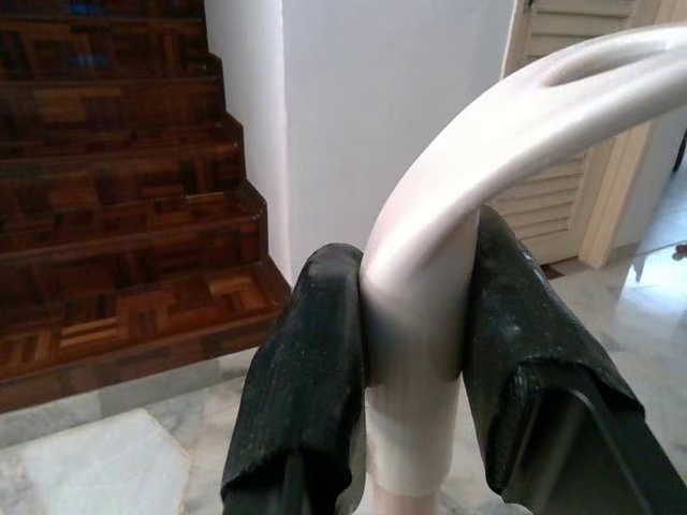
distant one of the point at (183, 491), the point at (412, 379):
the point at (183, 491)
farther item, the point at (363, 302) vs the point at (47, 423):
the point at (47, 423)
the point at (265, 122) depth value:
1.012 meters
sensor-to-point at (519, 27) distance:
1.002 meters
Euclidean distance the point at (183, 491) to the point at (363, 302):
0.966 meters
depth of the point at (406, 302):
0.071 meters
